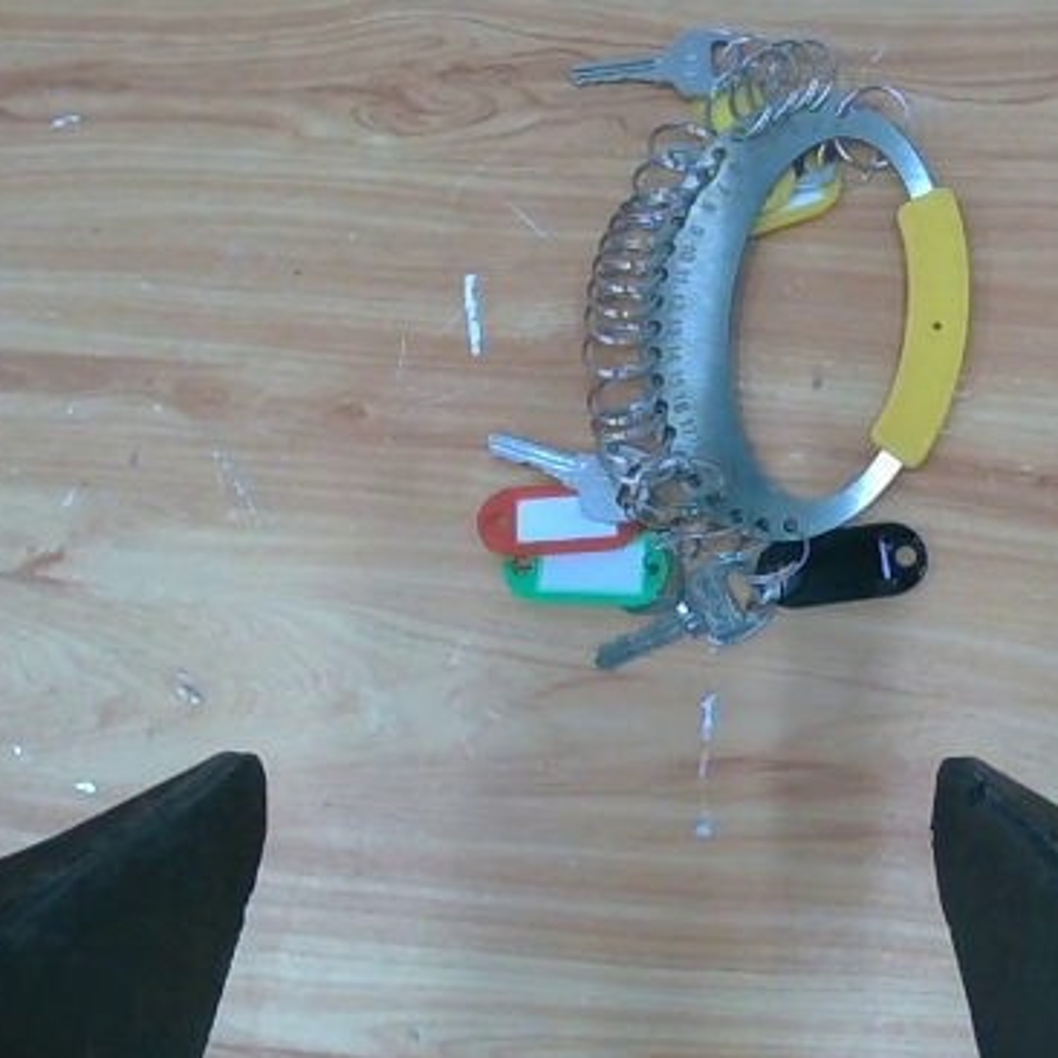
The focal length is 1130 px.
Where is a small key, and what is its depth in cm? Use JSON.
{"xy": [582, 472], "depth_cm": 33.6}
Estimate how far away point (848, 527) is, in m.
0.33
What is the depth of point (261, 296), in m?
0.35
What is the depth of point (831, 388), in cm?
33.3
